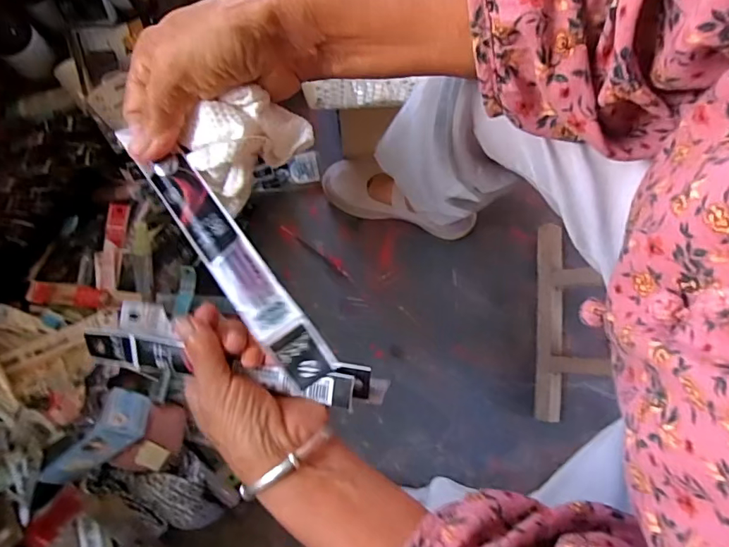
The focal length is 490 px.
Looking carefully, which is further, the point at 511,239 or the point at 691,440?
the point at 511,239

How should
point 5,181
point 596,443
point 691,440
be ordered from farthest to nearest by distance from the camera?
point 5,181 → point 596,443 → point 691,440

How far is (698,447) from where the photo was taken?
0.669 feet

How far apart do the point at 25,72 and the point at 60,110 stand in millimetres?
70

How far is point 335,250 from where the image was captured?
769 mm

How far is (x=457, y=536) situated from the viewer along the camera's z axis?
25.2 centimetres

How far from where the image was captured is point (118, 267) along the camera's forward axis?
655 mm

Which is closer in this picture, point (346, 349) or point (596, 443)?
point (596, 443)

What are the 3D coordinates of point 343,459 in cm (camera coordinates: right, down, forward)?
(-1.2, 10.7, 28.1)

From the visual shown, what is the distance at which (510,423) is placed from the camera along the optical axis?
0.734 m

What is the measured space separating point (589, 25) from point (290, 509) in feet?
1.002

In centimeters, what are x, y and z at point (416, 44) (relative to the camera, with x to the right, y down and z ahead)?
(2.9, -12.9, 27.5)

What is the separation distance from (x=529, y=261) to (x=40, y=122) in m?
0.788

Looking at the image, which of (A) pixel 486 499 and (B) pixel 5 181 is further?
(B) pixel 5 181

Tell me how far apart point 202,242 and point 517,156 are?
0.263 meters

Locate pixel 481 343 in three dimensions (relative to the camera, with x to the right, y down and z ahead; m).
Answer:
(0.181, 0.108, 0.755)

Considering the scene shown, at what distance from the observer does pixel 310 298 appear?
0.753 metres

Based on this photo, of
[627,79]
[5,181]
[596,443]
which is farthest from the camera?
[5,181]

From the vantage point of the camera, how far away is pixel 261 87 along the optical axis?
276 millimetres

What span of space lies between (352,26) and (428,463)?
620 millimetres

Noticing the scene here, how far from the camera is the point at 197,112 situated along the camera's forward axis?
26.9 centimetres

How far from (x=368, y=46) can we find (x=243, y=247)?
132 mm

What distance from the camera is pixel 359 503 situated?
266 millimetres
